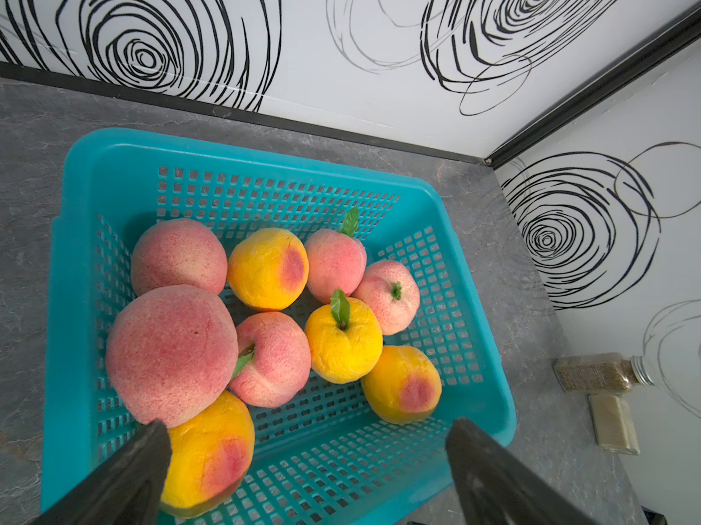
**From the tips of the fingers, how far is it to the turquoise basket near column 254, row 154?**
Around 20.1 cm, I'd say.

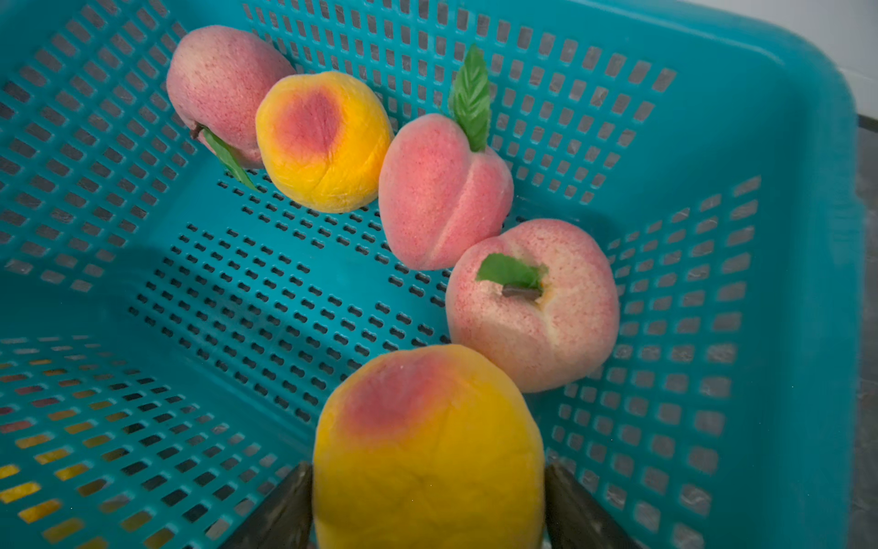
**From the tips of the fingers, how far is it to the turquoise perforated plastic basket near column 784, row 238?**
Around 12.6 cm, I'd say.

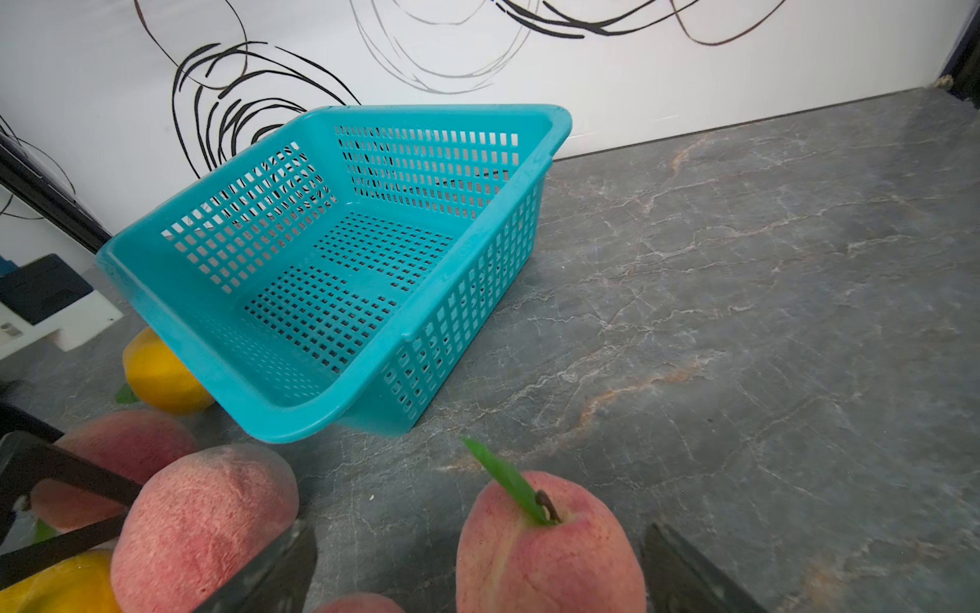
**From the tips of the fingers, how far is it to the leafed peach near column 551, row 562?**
Around 4.5 cm, I'd say.

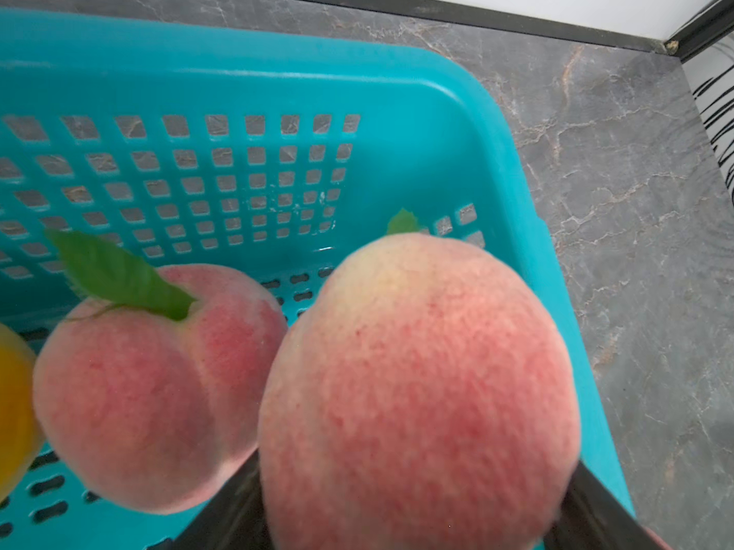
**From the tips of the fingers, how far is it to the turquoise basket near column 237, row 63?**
Around 10.8 cm, I'd say.

